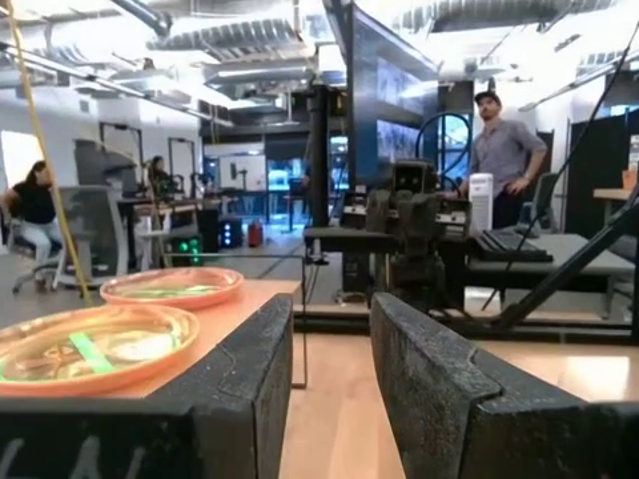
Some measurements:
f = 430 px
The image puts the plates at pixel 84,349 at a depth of 32.7 cm.
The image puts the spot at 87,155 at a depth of 387.8 cm.
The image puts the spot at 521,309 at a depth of 73.7 cm.
